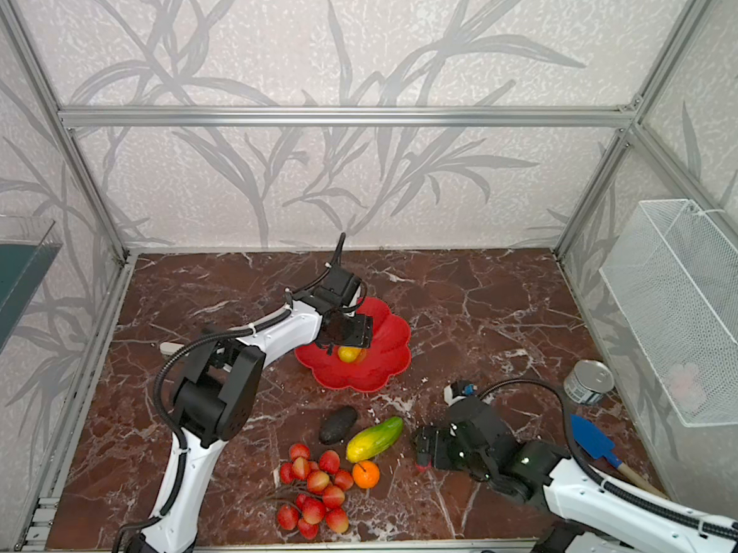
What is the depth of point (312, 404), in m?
0.961
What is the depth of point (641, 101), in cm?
93.1
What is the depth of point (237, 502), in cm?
83.8
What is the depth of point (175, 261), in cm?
121.7
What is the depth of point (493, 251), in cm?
125.4
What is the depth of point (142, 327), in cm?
108.8
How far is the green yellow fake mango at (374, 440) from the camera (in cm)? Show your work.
Real span ≈ 13.0 cm
Opposite edges: (345, 457), (403, 422)
Span in the image = √((403 - 345)² + (457 - 422)²) = 68 px
Focal length ≈ 460 px
Distance = focal length × real span / span in the image = 460 × 13.0 / 68 = 87.9 cm
